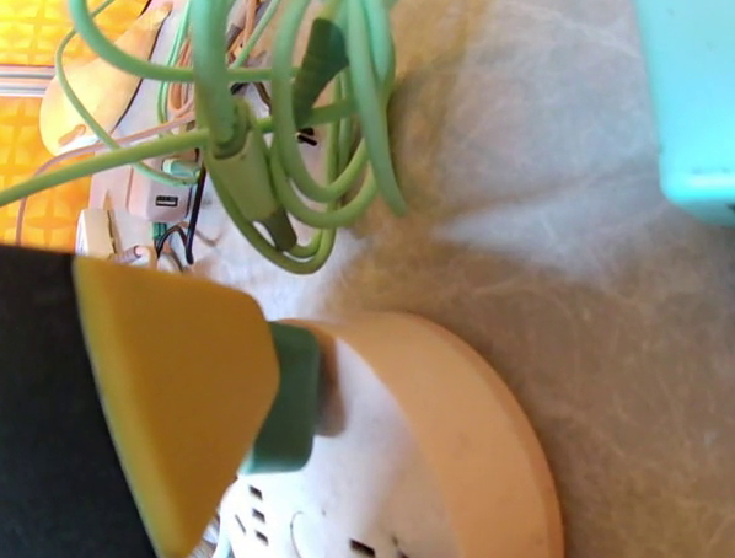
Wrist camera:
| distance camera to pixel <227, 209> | 11 cm |
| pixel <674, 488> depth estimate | 7 cm |
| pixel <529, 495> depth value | 8 cm |
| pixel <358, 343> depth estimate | 9 cm |
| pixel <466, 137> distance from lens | 11 cm |
